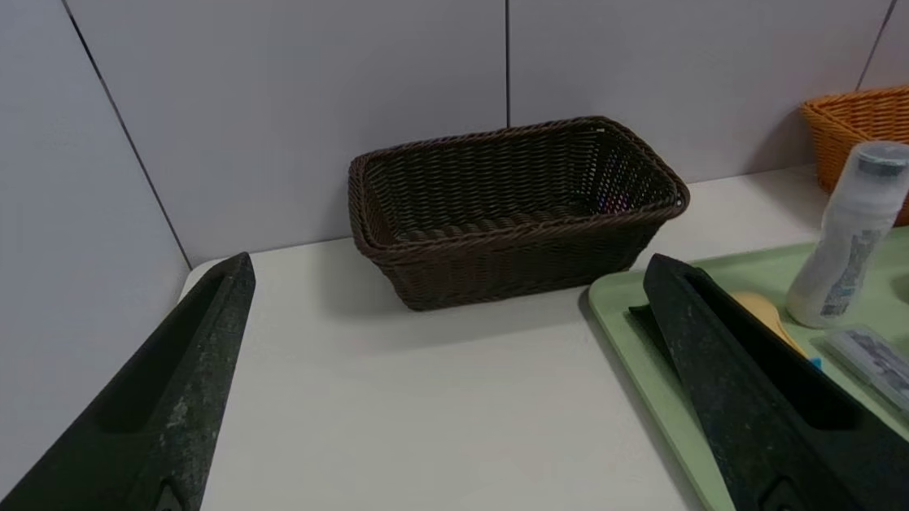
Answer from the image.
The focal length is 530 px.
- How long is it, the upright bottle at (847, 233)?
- 14.8 centimeters
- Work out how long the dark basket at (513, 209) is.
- 28.6 centimeters
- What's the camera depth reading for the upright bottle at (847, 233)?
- 37.7 centimeters
